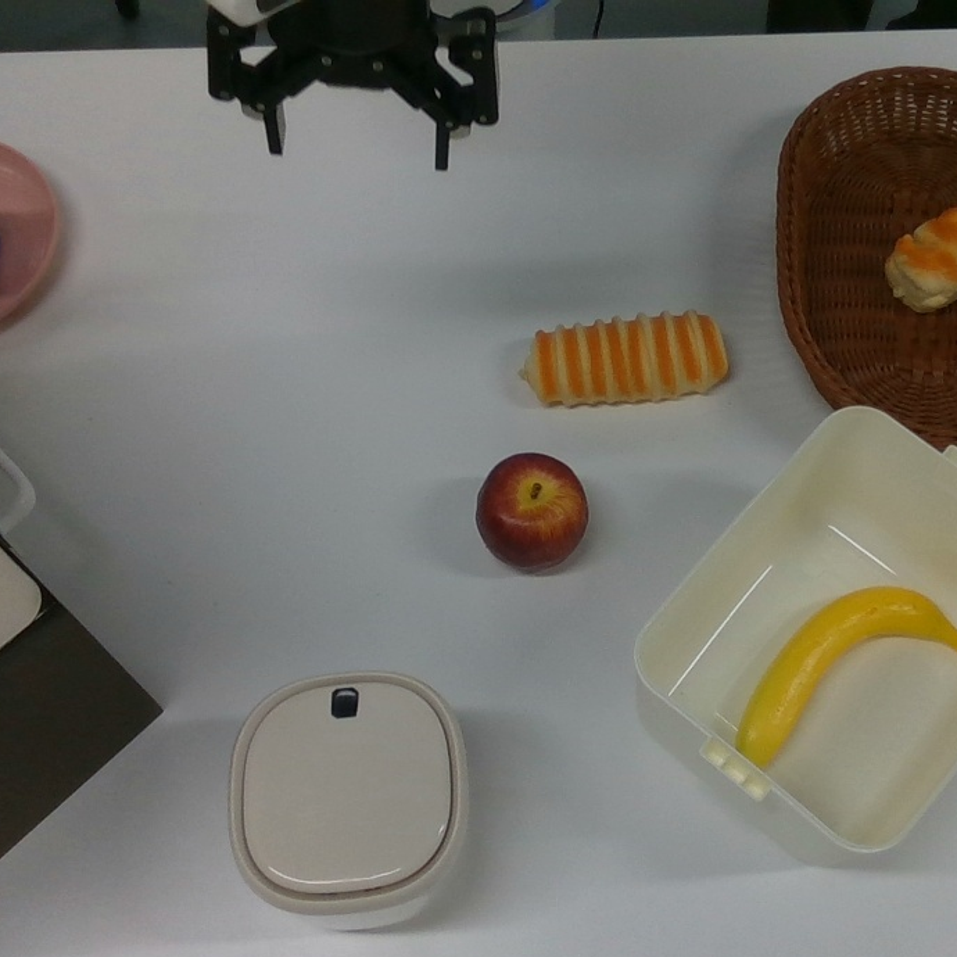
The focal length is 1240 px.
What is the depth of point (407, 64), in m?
0.627
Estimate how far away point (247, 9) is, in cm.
50.7
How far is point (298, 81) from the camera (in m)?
0.631
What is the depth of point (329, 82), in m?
0.639
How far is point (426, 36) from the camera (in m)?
0.612
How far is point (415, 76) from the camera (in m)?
0.652
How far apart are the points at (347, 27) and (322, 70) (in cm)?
5.4
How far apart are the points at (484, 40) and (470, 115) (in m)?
0.055
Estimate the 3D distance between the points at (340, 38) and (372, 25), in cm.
1.7
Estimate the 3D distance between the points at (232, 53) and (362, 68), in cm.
6.5
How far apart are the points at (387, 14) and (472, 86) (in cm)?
7.8
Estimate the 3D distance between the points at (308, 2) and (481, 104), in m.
0.117
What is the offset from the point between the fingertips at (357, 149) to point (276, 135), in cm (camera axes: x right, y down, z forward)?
-4.2, -0.3, -1.8
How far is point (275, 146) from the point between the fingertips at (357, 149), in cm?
4.6
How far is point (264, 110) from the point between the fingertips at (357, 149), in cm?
6.2
